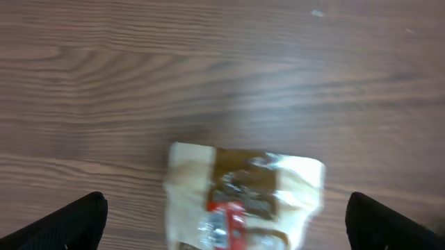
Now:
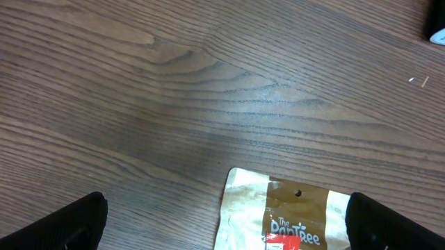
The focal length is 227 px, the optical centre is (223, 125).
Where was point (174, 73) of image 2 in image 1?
[84, 74]
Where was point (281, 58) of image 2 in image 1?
[176, 32]
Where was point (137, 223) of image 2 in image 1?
hidden
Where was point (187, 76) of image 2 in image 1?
[96, 74]
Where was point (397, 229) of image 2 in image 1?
on the gripper
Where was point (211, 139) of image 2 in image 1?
[132, 126]
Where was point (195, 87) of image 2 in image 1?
[105, 82]
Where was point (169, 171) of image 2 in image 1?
[103, 164]
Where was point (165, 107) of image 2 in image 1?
[85, 107]
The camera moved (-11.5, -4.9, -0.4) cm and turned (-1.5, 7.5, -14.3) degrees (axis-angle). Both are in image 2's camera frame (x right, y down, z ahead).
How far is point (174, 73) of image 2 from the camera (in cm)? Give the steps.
Match in image 1: (84, 74)
Lens distortion: small
Corrected for the turn = (84, 74) rotated by (1.5, -7.5, 14.3) degrees = (58, 23)
Disparity in x = 58 - 174 = -116 px
Pixels from centre = 58 - 223 = -165 px
Depth = (focal length * move right - pixels from centre * move ahead) / disparity = (227 * (-11.5) - (-165) * (-0.4)) / (-116) = (-2610.5 - 66) / (-116) = -2676.5 / (-116) = 23.1 cm
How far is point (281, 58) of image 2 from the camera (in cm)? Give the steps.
Match in image 1: (176, 32)
Lens distortion: small
Corrected for the turn = (176, 32) rotated by (1.5, -7.5, 14.3) degrees = (170, 9)
Disparity in x = 170 - 281 = -111 px
Pixels from centre = 170 - 223 = -53 px
Depth = (focal length * move right - pixels from centre * move ahead) / disparity = (227 * (-11.5) - (-53) * (-0.4)) / (-111) = (-2610.5 - 21.2) / (-111) = -2631.7 / (-111) = 23.7 cm
